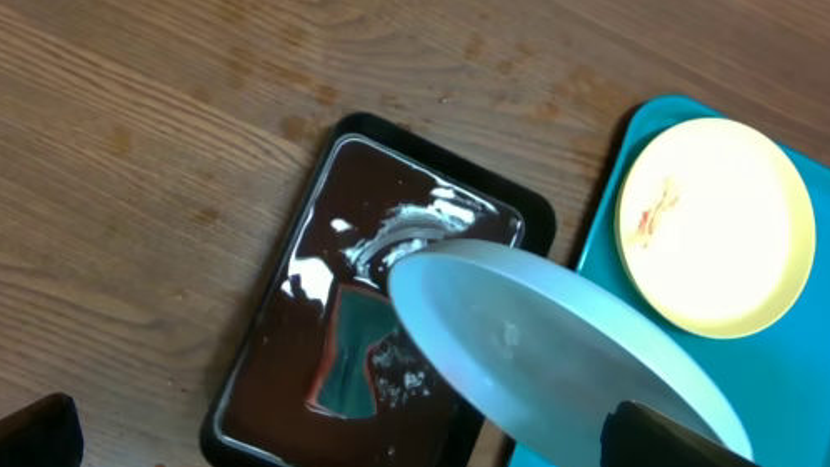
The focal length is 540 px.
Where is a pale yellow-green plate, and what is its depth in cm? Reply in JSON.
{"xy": [714, 209], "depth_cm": 47.4}
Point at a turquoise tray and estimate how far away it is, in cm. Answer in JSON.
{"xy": [792, 372], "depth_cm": 47.8}
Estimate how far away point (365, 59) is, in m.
0.440
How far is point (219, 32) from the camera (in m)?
0.422
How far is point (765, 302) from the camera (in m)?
0.468
